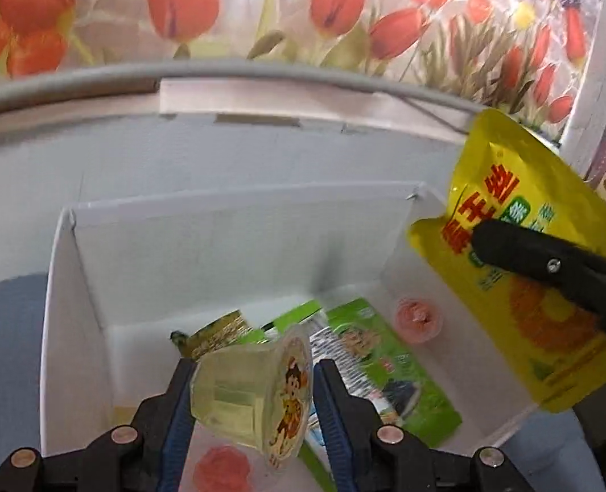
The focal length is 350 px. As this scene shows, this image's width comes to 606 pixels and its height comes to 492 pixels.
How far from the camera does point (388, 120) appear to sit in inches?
16.81

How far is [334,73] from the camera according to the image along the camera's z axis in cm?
32.6

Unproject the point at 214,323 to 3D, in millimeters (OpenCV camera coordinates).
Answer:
(-62, 55, 239)

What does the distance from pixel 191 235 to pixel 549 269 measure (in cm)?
20.8

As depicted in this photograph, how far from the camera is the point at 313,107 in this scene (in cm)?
39.3

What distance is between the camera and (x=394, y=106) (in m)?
0.516

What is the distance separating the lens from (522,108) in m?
0.494

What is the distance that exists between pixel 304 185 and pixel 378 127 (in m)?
0.193

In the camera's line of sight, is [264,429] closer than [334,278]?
Yes

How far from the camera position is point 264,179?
14.82 inches

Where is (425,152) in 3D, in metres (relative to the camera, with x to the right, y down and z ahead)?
(0.164, -0.125, 0.431)

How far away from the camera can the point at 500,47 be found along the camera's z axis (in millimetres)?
383

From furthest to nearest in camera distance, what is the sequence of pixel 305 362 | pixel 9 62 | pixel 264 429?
pixel 9 62 > pixel 305 362 > pixel 264 429

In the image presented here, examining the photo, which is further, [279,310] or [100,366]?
[279,310]

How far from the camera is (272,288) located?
11.62 inches

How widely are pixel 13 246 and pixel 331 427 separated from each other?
40.4 cm

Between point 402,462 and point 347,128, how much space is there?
0.360 metres
